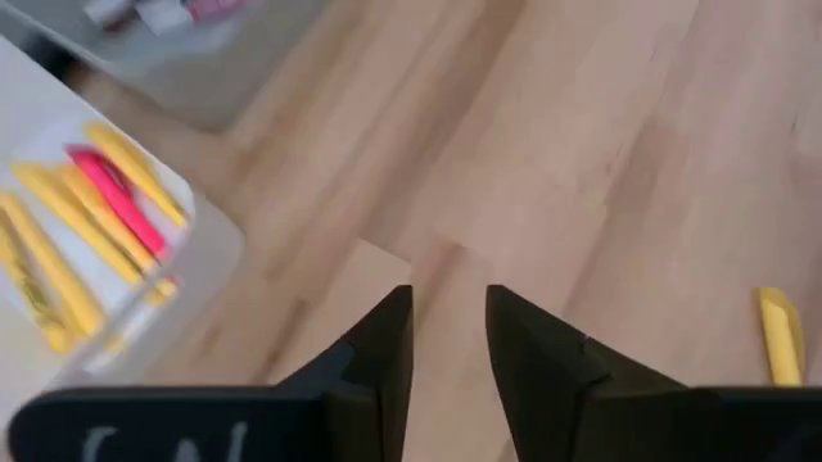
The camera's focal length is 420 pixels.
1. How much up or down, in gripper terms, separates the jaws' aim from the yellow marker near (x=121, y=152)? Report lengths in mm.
15 up
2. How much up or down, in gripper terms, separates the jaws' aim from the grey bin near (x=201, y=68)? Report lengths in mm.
64 up
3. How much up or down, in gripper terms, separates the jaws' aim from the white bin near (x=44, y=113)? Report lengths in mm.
38 up
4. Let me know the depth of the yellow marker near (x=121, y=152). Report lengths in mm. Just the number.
267
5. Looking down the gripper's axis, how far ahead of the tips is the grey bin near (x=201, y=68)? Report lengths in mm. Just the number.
162
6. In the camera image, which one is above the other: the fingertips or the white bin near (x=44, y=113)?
the white bin near (x=44, y=113)
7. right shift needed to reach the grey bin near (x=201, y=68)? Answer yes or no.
no
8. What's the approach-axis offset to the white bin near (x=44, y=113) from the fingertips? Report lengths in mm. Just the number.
193
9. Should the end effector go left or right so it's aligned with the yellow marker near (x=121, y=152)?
left
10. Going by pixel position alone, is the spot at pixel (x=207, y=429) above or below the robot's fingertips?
below
